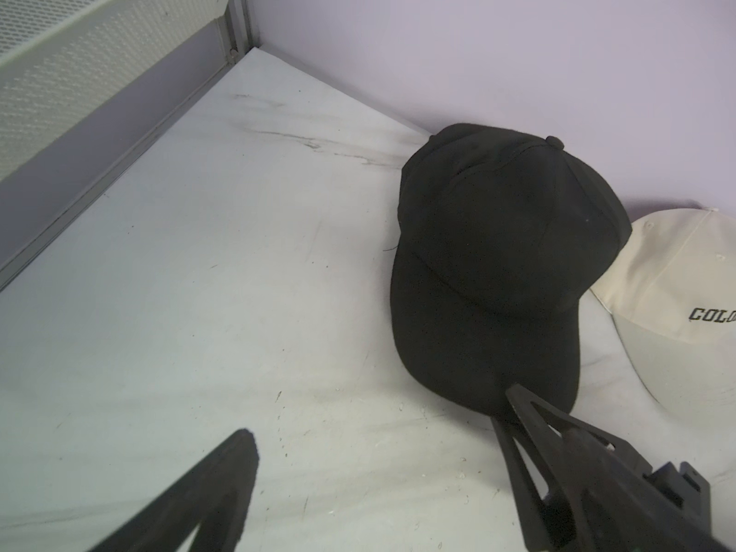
From the tips of the fingers, how far forward along the approach axis is the black cap at x=513, y=221?
About 155 mm.
From what the wrist cam shows, up or down to be dead-on the black cap at x=513, y=221?
Up.
Tell me whether the black cap at x=513, y=221 sits left of the fingers.
No.
